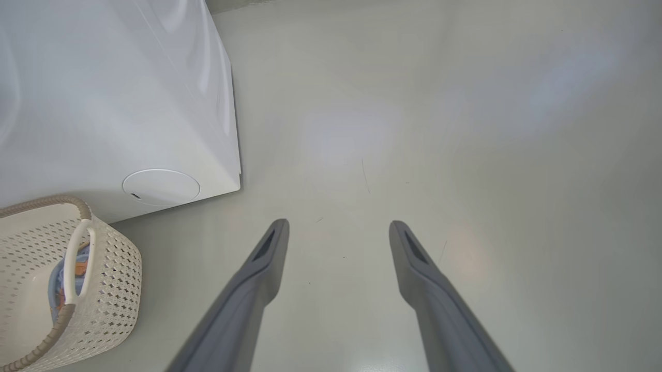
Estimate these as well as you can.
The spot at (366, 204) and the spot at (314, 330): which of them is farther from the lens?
the spot at (366, 204)

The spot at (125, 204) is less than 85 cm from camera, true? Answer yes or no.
yes

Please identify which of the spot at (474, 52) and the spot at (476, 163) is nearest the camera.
the spot at (476, 163)

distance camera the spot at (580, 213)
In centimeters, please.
39.0 cm

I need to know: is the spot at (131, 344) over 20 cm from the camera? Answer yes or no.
yes

